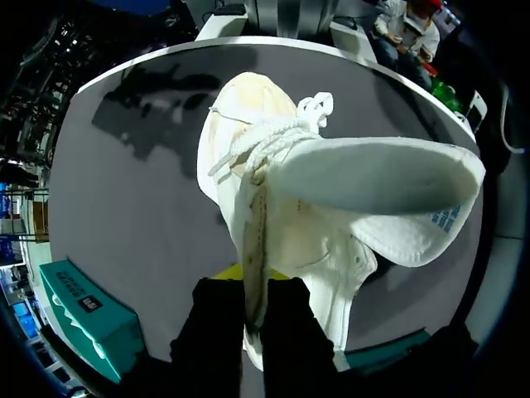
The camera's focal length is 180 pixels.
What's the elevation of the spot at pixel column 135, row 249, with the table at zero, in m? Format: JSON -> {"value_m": 0.000}
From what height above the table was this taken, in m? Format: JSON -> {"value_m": 0.249}
